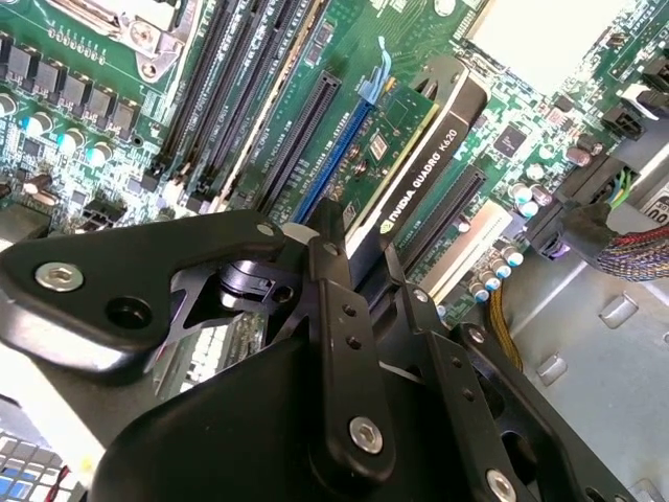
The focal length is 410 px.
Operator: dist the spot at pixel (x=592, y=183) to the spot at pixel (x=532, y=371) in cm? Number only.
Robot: 9.2
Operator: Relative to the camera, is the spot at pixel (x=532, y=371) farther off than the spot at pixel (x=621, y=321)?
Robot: yes
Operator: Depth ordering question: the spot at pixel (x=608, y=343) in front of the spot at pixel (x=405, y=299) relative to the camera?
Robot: no
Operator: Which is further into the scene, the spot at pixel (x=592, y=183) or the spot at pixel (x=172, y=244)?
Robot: spot at pixel (x=592, y=183)
